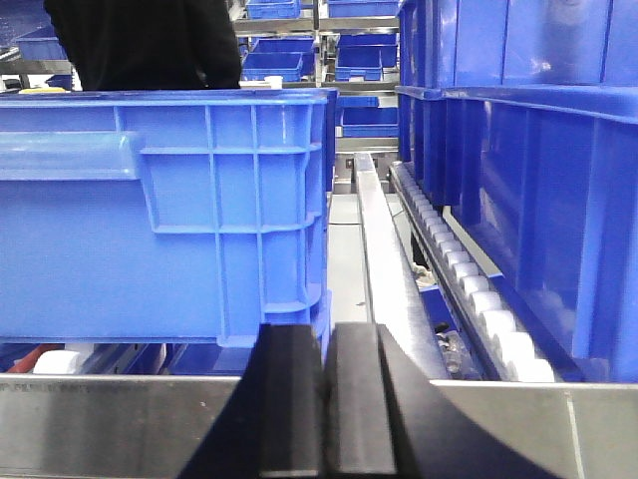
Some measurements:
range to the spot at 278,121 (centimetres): 27.8
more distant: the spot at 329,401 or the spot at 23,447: spot at 23,447
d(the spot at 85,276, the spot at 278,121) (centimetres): 16.5
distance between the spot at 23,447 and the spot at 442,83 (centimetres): 64.8
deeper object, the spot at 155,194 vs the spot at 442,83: spot at 442,83
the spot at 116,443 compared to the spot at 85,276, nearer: spot at 116,443
